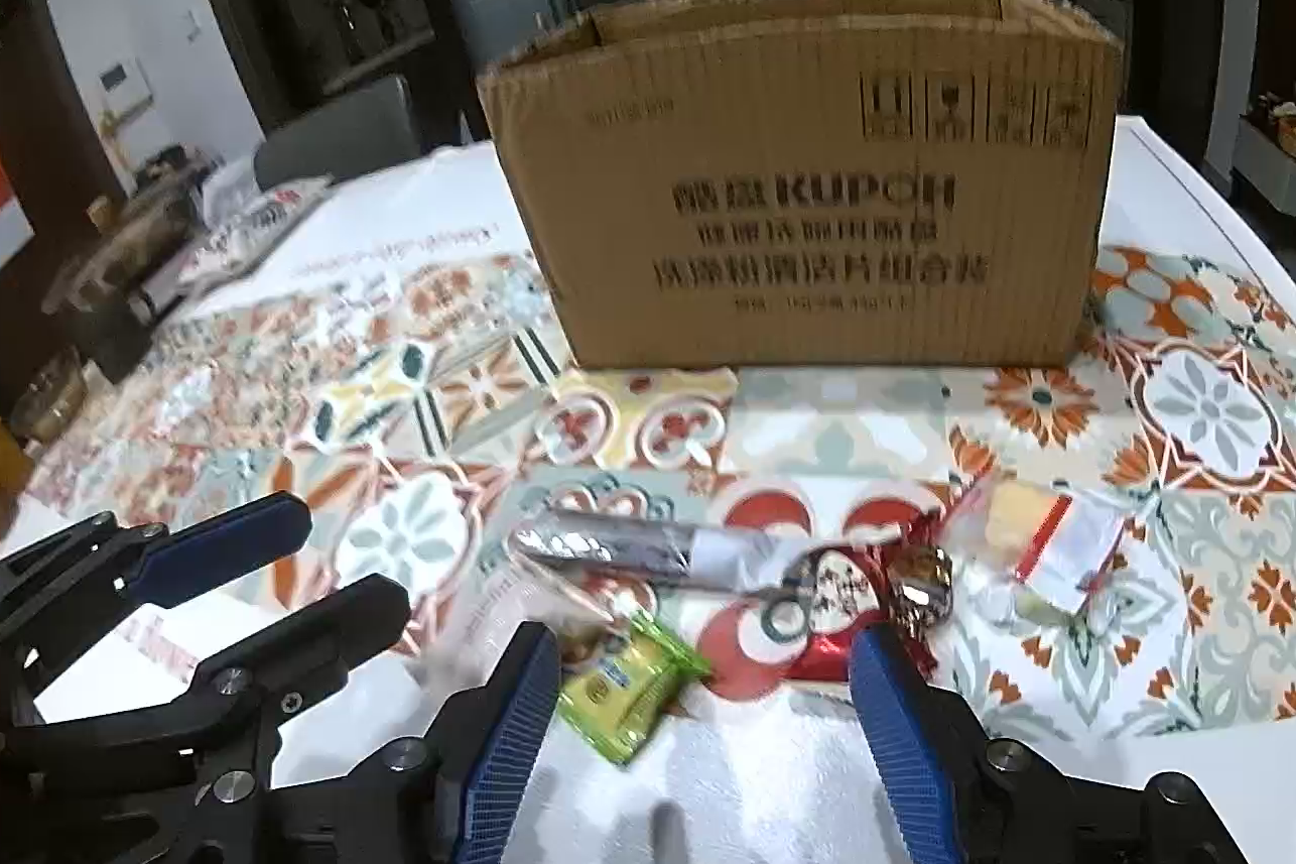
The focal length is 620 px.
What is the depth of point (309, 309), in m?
0.448
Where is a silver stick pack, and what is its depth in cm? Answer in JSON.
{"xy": [634, 542], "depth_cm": 21.2}
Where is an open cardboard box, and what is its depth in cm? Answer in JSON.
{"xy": [805, 173], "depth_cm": 20.0}
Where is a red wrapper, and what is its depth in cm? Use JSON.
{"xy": [824, 608], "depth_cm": 18.1}
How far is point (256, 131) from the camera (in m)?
1.396
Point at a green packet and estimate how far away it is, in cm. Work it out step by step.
Location: (629, 684)
Opposite edges: (593, 657), (664, 716)
Apparent size = √((664 - 593)² + (716 - 657)²) = 92 px
True size ≈ 2.9 cm
Depth = focal length × true size / apparent size = 620 × 2.9 / 92 = 19.5 cm
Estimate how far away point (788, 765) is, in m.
0.169
